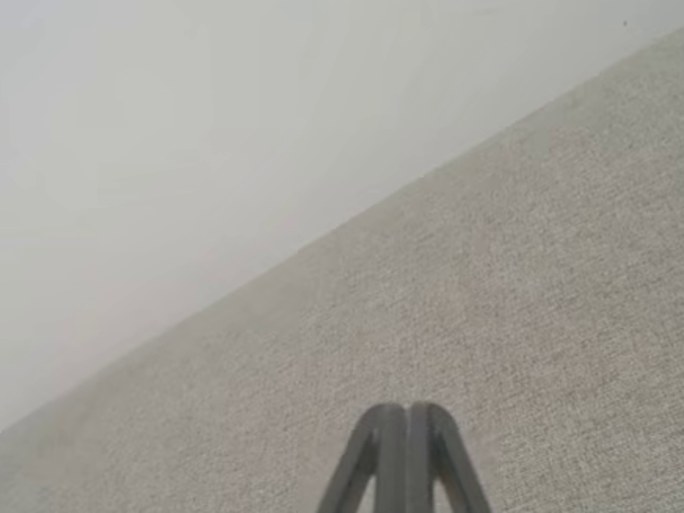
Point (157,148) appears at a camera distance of 0.66 metres.
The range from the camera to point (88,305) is 0.73 metres.
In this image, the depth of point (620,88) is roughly 0.38 metres.
